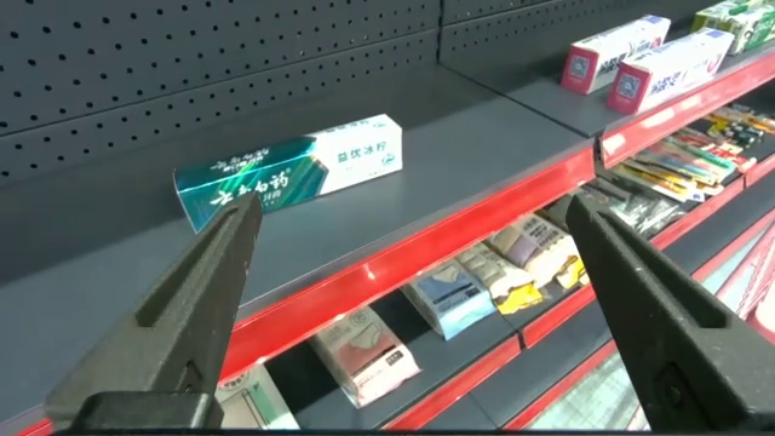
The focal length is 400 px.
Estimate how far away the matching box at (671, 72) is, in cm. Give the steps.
Actual size ≈ 6.4 cm
Edges: (661, 46), (679, 91)
Size in pixels = √((679 − 661)² + (91 − 46)²) = 48 px
Distance = focal length × actual size / size in pixels = 400 × 6.4 / 48 = 53.3 cm
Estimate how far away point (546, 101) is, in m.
0.549
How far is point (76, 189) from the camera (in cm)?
46.3
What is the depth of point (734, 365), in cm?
7.4
